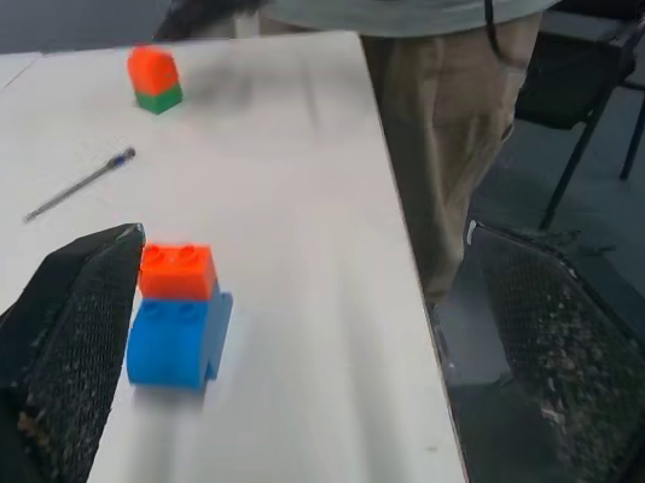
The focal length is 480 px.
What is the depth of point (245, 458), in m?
0.19
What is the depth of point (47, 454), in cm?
6.1
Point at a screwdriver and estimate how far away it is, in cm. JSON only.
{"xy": [127, 156], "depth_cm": 37.5}
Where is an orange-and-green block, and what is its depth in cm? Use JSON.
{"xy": [154, 75], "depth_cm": 41.6}
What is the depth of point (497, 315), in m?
0.09
